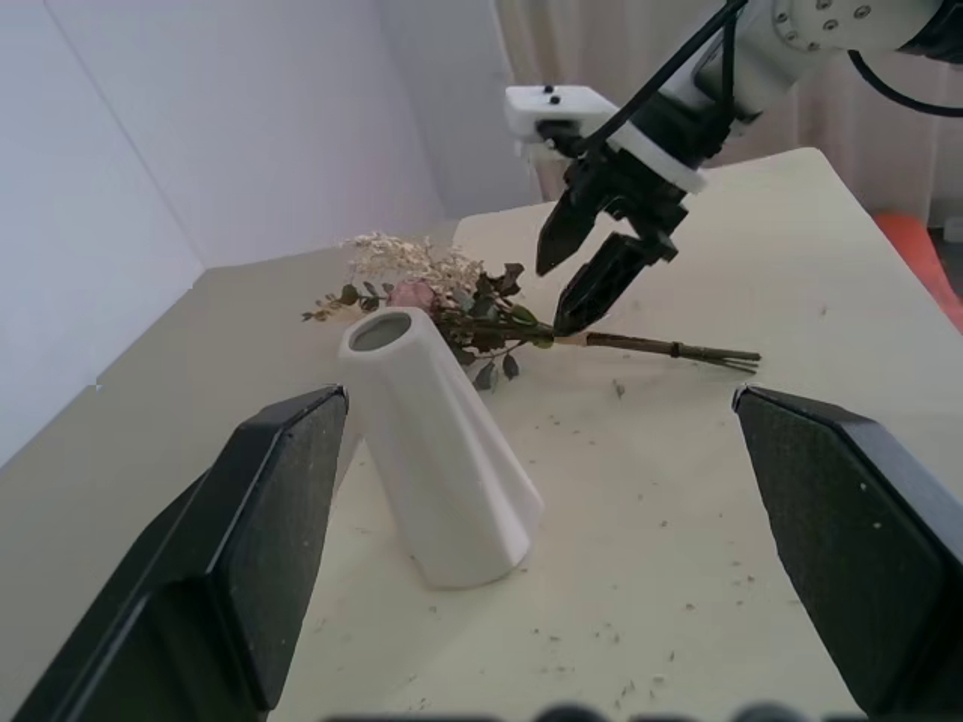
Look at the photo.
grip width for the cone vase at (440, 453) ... 62 mm
